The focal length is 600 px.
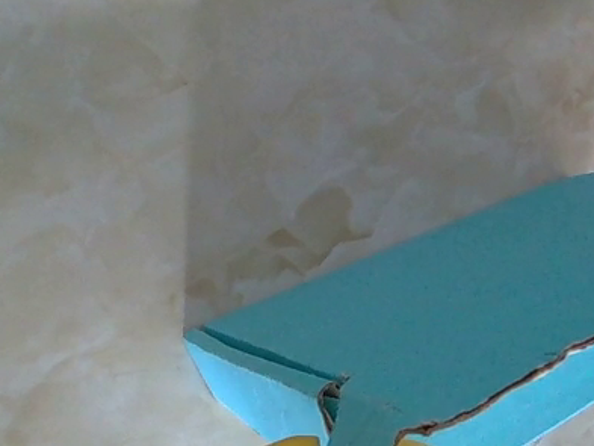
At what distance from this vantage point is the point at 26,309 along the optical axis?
0.20 meters

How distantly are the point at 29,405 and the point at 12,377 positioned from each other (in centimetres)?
1.1

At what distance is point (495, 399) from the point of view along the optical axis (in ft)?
0.30

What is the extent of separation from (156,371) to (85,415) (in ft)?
0.09

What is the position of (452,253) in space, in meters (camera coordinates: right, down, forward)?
(0.055, 0.011, 0.204)

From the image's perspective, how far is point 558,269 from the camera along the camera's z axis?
0.483 ft

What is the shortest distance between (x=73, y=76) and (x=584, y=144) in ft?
0.79

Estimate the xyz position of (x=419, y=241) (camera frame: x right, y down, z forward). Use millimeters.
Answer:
(52, 8, 248)

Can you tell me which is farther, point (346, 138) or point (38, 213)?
point (346, 138)

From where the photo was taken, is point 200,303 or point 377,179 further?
point 377,179

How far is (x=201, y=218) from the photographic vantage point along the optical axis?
22.6 cm

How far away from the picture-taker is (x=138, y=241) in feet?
0.71

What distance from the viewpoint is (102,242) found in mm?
213

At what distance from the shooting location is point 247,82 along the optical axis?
235 mm

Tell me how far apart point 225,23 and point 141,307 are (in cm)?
11.1

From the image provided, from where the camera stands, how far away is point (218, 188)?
0.23 m

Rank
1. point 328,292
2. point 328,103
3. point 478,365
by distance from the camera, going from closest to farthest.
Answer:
point 478,365, point 328,292, point 328,103

